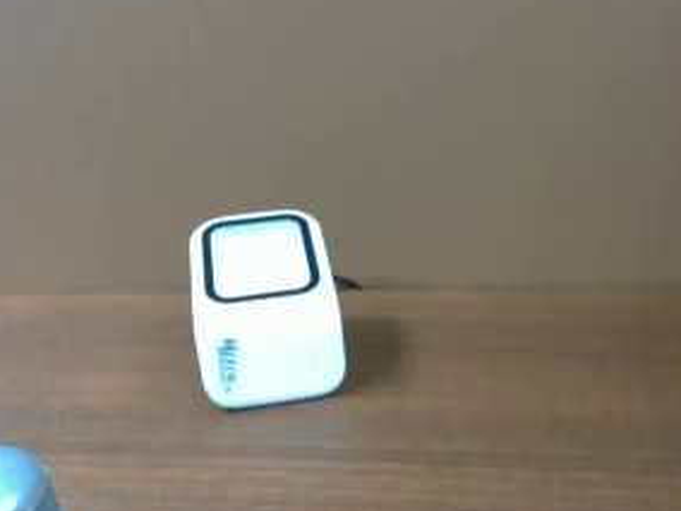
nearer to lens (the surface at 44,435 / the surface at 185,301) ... the surface at 44,435
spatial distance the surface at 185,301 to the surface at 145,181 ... 102mm
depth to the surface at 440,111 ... 577mm
